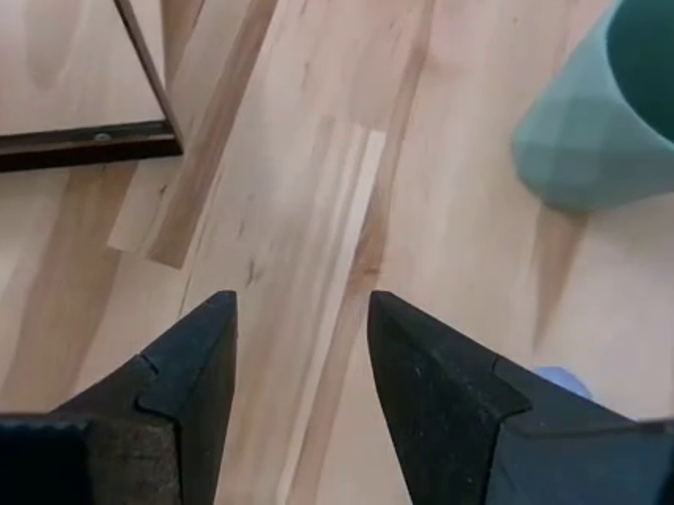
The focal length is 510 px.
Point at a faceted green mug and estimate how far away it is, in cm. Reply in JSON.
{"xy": [640, 128], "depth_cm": 19.9}
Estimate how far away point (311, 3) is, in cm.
32.4
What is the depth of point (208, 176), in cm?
29.3
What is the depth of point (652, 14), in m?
0.230
